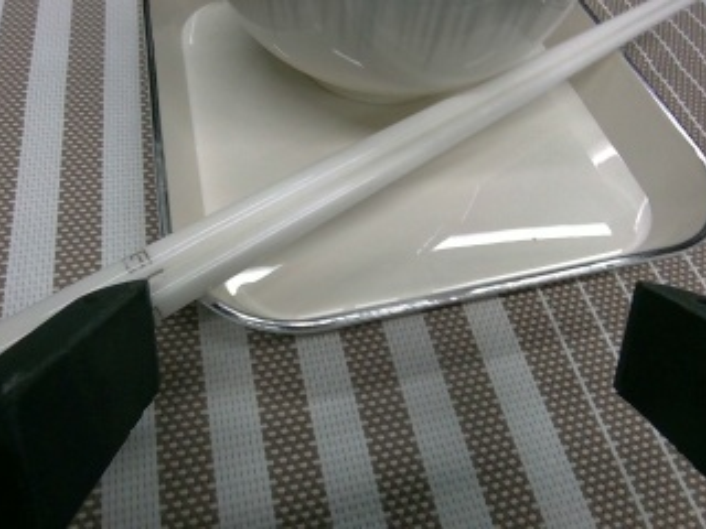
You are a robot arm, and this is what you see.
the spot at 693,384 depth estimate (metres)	0.075
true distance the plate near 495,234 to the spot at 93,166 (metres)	0.118
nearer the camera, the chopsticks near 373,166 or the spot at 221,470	spot at 221,470
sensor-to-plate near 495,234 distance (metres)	0.139
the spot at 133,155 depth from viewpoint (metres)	0.141
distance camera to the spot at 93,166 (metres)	0.138
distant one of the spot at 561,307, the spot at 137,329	spot at 561,307
